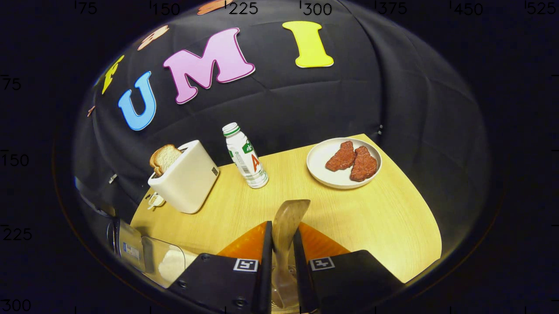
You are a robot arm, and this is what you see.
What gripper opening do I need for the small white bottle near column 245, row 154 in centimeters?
That'd be about 6.1 cm.

